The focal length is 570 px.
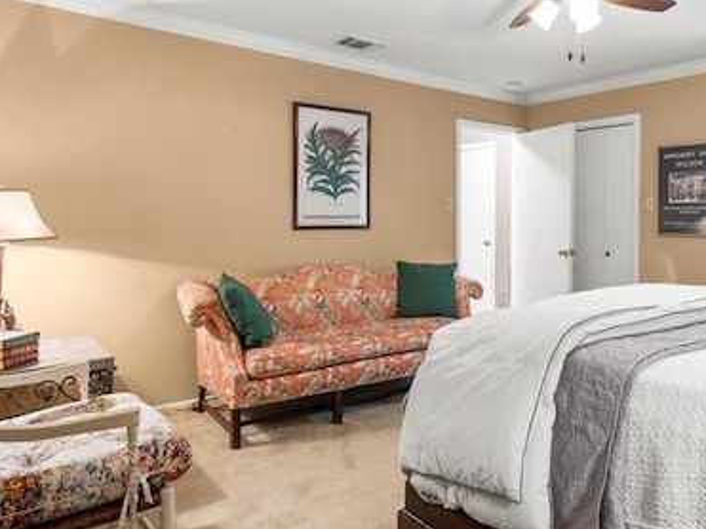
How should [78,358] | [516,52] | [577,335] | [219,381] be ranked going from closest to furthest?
[577,335]
[78,358]
[219,381]
[516,52]

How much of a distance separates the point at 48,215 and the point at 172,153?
82 cm

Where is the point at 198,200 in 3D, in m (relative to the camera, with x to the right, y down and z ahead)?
(-1.04, -0.45, 4.08)

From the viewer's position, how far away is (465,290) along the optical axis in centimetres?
457

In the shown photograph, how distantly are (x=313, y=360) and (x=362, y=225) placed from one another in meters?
1.65

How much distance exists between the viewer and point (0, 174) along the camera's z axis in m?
3.43

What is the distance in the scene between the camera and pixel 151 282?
393cm

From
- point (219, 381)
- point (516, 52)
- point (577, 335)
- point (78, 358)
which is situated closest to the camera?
point (577, 335)

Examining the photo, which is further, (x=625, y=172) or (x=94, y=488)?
(x=625, y=172)

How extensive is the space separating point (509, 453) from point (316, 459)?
1692mm

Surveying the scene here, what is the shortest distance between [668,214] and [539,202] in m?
1.20

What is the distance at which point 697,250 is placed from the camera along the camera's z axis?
175 inches

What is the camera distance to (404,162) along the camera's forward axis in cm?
505

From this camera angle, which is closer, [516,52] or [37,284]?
[37,284]

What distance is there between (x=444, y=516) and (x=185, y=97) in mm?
3140

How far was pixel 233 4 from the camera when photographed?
3.56 m

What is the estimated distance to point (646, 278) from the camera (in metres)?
4.84

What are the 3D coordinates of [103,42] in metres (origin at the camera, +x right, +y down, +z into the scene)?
(-1.52, -1.38, 3.67)

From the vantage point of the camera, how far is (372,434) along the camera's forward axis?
3.46 metres

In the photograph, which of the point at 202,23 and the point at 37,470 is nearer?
the point at 37,470

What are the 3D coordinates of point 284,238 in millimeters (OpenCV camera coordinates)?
(-500, -207, 4449)

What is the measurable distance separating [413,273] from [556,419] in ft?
9.66

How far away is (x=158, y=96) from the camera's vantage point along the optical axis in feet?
12.7
